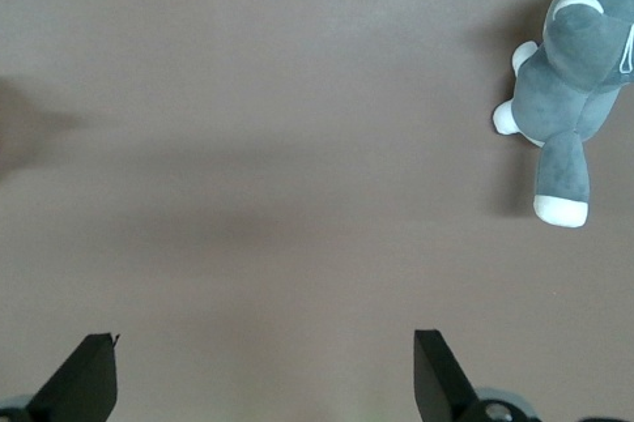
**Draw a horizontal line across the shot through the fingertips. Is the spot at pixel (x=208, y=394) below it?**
Yes.

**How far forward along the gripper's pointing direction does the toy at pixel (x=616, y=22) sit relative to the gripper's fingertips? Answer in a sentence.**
Looking down the gripper's axis, the fingertips are behind the toy at pixel (x=616, y=22) by 11.9in.

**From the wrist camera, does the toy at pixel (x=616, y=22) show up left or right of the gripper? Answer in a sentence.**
Horizontally, the toy at pixel (x=616, y=22) is offset from the gripper to the right.

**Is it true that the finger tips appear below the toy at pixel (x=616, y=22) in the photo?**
Yes.

